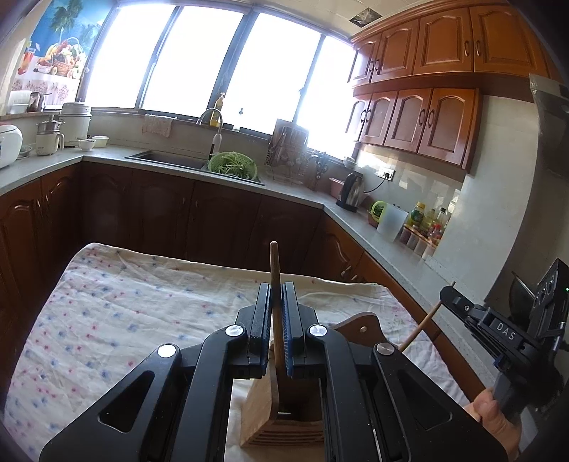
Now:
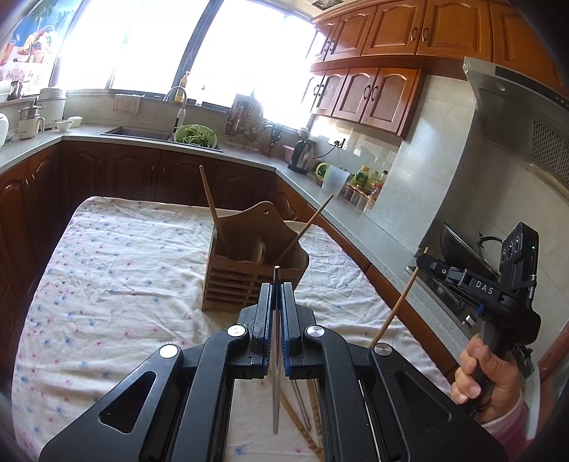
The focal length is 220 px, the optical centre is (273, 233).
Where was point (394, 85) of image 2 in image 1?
[452, 108]
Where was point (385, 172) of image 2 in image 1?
[443, 210]
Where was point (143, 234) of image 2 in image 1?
[155, 310]
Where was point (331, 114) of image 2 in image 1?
[382, 143]
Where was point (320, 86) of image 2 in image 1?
[367, 111]
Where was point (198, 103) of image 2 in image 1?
[236, 128]
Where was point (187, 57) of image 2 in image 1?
[222, 78]
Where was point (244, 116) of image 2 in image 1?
[287, 144]
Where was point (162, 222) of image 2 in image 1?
[184, 291]
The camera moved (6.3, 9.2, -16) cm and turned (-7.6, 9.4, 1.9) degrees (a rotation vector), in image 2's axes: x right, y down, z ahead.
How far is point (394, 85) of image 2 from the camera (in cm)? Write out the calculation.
Same point in image 1: (452, 108)
Lens distortion: too large to triangulate
Depth by eye ≈ 85.7 cm
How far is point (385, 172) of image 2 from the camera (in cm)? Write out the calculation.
Same point in image 1: (443, 210)
Lens distortion: too large to triangulate
Depth by eye ≈ 121.8 cm
